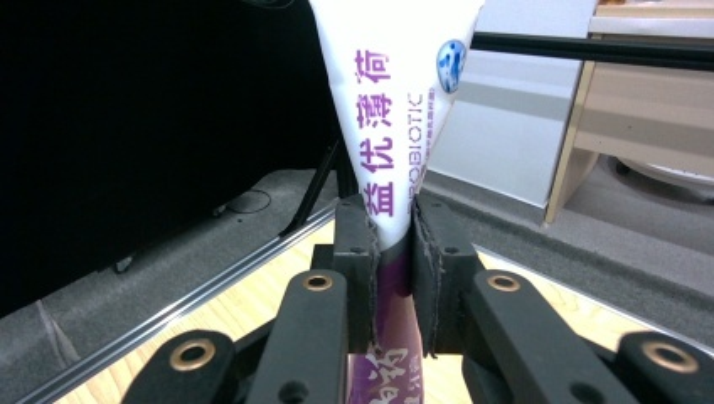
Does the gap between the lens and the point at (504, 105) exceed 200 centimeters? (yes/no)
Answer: No
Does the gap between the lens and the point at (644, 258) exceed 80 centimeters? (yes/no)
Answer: Yes
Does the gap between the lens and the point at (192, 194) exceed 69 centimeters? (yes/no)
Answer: Yes
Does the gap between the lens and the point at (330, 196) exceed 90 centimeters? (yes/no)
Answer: Yes
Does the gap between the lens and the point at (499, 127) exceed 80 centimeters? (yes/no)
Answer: Yes
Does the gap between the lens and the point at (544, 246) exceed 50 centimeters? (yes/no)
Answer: Yes
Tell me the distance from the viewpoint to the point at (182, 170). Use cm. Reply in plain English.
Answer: 138 centimeters or so.
